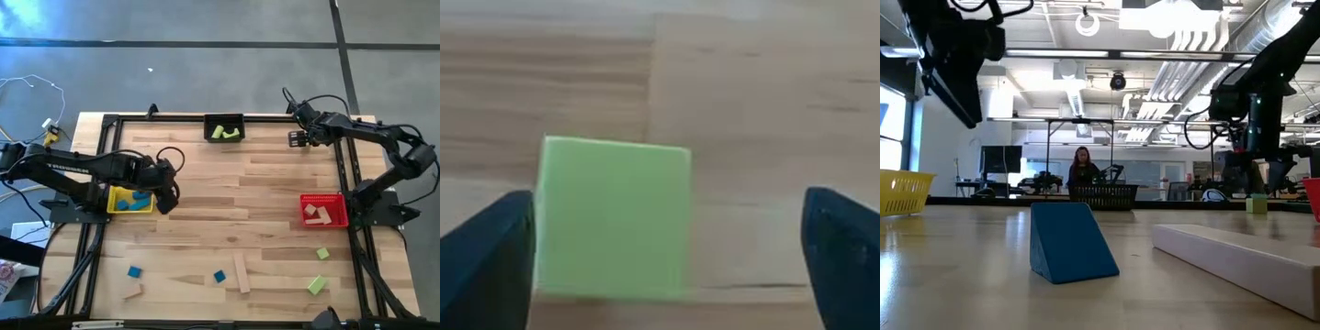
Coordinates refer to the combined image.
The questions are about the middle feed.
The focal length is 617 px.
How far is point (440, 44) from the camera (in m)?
0.146
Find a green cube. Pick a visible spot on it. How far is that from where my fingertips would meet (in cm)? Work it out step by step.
Where the fingertips would meet: pixel (679, 215), depth ~ 10.9 cm
Green cube: pixel (614, 217), depth ~ 12.1 cm
Forward = object depth - fingertip depth = 12.1 - 10.9 = 1.2 cm
Right of the fingertips ~ -1.2 cm
Down from the fingertips ~ 0.2 cm
Total distance = sqrt(forward**2 + right**2 + down**2) = sqrt(1.2**2 + (-1.2)**2 + 0.2**2) = 1.7 cm
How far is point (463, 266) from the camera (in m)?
0.076
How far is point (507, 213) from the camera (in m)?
0.095
